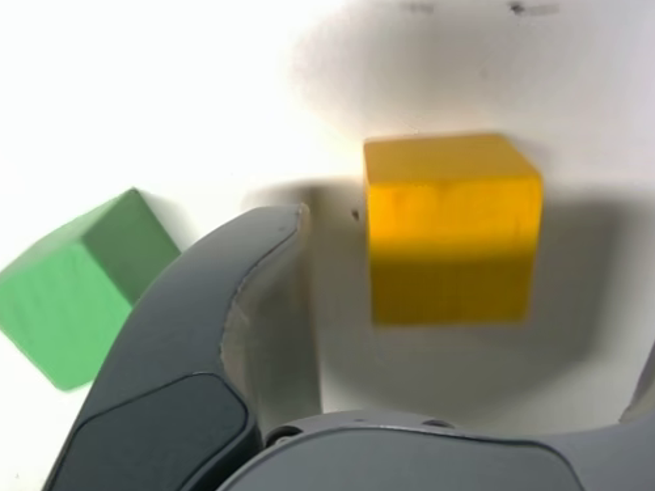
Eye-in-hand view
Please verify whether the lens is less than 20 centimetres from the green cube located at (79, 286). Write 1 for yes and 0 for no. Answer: 1
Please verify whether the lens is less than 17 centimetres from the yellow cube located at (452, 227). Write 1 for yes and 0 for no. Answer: 1
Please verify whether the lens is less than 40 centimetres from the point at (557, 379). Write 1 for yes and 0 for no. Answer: 1
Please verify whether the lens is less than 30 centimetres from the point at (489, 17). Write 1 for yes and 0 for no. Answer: 1
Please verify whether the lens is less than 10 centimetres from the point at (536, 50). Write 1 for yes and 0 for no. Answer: 0
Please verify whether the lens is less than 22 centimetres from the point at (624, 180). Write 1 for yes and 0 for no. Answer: 1
